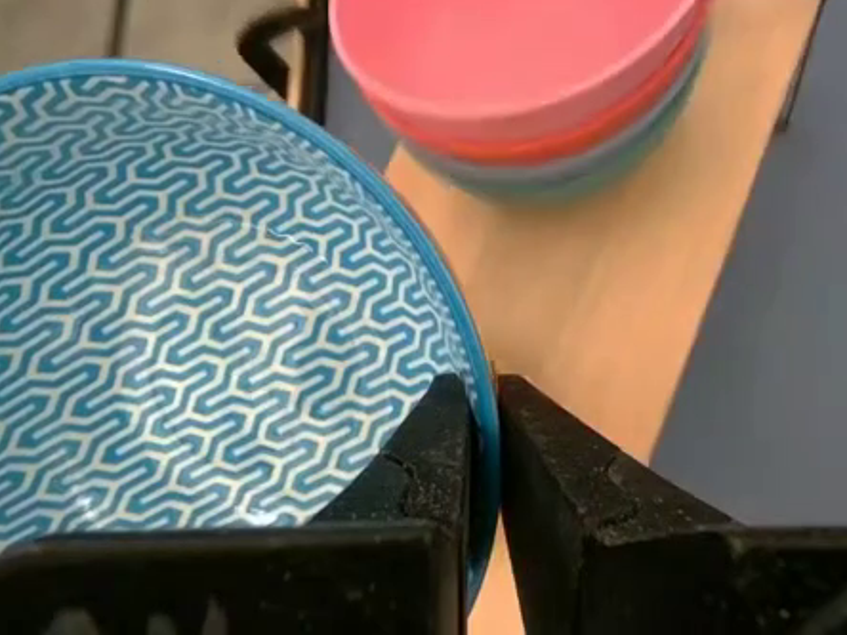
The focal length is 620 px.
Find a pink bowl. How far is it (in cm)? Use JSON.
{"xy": [498, 40], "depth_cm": 28.9}
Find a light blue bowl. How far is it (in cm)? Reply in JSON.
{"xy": [142, 319], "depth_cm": 14.3}
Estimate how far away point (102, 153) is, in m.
0.126
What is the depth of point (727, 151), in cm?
31.3
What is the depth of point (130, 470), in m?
0.143
